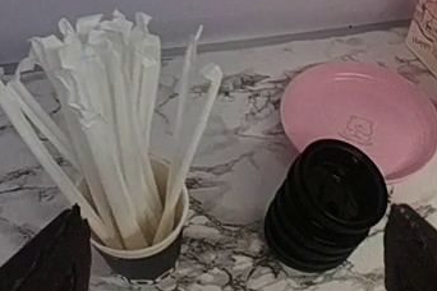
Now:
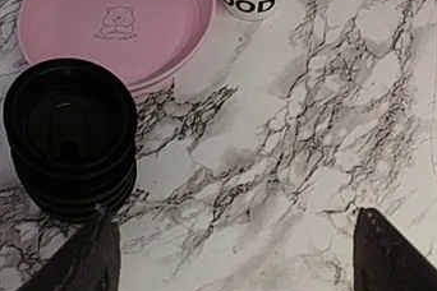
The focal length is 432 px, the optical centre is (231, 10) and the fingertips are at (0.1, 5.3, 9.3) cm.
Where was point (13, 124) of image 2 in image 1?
[303, 172]
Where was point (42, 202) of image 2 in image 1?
[287, 239]
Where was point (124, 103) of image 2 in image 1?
[381, 192]
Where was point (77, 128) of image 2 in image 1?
[340, 196]
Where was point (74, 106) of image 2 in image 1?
[341, 181]
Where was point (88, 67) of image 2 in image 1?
[362, 156]
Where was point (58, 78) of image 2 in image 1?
[338, 156]
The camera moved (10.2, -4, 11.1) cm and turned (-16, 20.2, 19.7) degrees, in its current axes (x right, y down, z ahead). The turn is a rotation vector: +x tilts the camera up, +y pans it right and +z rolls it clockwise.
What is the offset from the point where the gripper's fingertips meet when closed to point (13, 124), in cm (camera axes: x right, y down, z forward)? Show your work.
Match in image 1: (303, 172)
Lens distortion: too large to triangulate
Estimated depth ≈ 24.6 cm
Right of the camera ≈ -14.0 cm
Down from the camera ≈ 7.3 cm
Offset = (right, down, depth) - fingertips = (-14.0, 7.3, 24.6) - (0.1, 5.3, 9.3) = (-14.1, 2.0, 15.3) cm
Would the fingertips close on that exact spot? no
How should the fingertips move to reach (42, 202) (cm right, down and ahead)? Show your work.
Match in image 1: (287, 239)
Lens distortion: too large to triangulate
Estimated depth ≈ 25.3 cm
Right of the camera ≈ -12.8 cm
Down from the camera ≈ 13.0 cm
Offset = (right, down, depth) - fingertips = (-12.8, 13.0, 25.3) - (0.1, 5.3, 9.3) = (-12.9, 7.7, 16.0) cm
Would the fingertips close on that exact spot? no
